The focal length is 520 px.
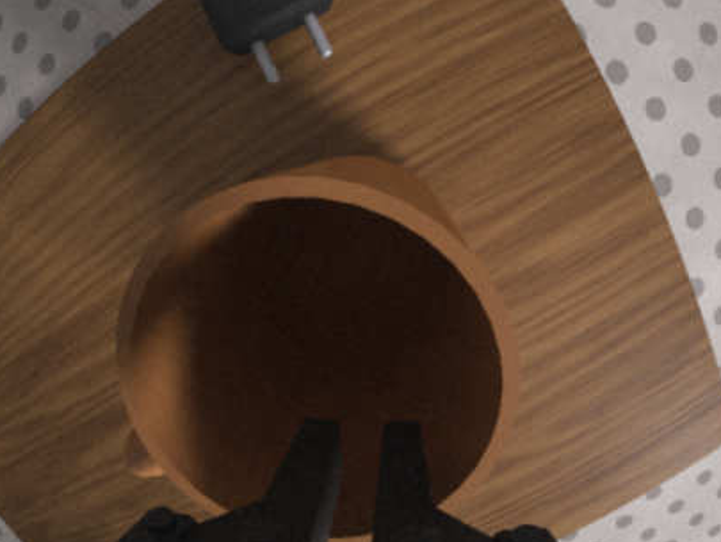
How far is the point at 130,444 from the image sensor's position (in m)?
0.112

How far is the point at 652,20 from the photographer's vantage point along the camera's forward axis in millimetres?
155

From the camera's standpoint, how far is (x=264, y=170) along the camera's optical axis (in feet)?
0.585

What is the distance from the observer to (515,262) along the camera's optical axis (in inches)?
7.06

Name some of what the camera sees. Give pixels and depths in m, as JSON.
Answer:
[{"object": "mug", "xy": [315, 339], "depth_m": 0.183}]

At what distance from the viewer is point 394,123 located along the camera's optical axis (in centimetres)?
17.1

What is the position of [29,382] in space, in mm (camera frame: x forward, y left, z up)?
(210, 159, -52)

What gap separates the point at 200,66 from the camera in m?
0.171

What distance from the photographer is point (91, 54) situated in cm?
17.4

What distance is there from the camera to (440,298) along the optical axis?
17.6cm

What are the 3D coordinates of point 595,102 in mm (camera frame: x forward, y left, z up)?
(163, -82, 60)
